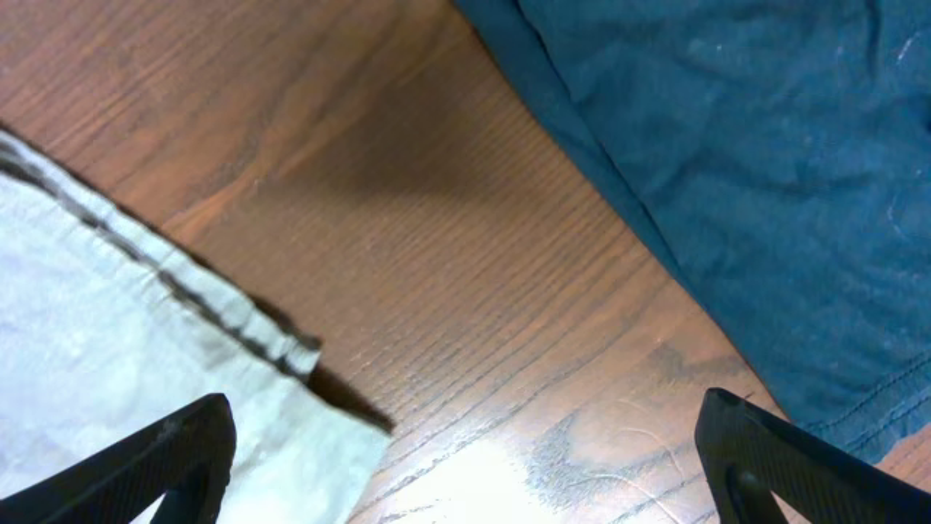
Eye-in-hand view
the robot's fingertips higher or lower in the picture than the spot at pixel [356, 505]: higher
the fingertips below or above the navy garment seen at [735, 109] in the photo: below
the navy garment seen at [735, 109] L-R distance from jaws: 13.3cm to the right
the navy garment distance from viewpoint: 22.9cm
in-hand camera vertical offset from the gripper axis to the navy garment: 4.3cm up
